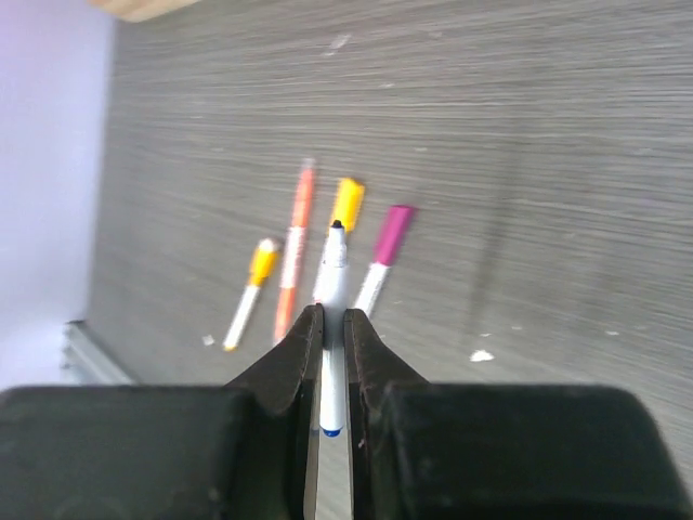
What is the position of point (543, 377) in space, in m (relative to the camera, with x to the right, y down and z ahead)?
(0.107, 0.059, 0.222)

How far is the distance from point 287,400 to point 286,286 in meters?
0.27

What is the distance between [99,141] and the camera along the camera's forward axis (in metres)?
0.61

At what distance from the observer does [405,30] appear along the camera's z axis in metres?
0.28

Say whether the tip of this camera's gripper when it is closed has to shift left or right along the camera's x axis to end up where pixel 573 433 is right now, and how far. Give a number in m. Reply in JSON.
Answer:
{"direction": "right", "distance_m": 0.020}

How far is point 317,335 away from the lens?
0.375 ft

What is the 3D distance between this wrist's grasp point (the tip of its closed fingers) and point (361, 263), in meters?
0.15

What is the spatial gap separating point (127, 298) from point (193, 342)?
0.16m

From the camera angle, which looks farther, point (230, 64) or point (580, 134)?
point (230, 64)

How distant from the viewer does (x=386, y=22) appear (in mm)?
286

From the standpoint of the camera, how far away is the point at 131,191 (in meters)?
0.53

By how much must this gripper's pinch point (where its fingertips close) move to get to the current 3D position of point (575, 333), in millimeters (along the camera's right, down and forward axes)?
(120, 16, 63)

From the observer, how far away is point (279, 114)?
0.35 meters

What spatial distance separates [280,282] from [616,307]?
237 millimetres

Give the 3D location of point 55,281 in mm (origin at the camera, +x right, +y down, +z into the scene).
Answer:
(-440, 25, 651)

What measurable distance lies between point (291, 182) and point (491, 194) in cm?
16.5

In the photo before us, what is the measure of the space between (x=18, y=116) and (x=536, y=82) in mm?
645

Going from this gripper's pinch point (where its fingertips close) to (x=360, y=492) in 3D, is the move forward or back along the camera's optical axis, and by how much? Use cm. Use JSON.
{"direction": "back", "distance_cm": 8.2}

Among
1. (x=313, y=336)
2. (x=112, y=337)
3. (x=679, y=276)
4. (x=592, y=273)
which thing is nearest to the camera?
(x=313, y=336)

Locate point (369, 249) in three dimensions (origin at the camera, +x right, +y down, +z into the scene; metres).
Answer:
(0.020, -0.011, 0.295)

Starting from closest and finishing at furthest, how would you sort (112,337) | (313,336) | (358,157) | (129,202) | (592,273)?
(313,336), (592,273), (358,157), (129,202), (112,337)

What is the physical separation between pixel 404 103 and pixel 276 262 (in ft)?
0.53

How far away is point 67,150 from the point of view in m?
0.61

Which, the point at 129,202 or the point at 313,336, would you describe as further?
the point at 129,202

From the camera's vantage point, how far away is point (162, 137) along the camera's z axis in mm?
482

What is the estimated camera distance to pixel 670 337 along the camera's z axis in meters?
0.19

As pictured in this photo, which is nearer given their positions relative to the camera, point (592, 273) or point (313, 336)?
point (313, 336)
